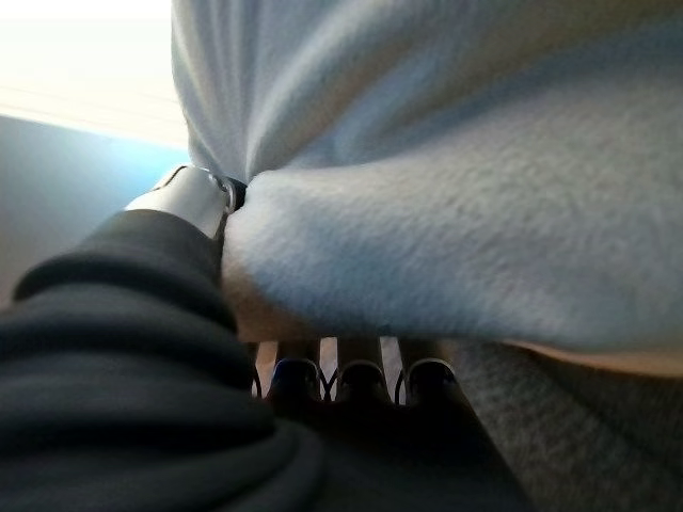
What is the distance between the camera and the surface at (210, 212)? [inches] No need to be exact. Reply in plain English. Relative to the camera, the surface at (210, 212) sits at a depth of 3 in.
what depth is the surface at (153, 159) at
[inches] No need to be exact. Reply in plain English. The distance between the lens and the surface at (153, 159) is 29 in.
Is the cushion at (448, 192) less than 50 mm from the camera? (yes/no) No
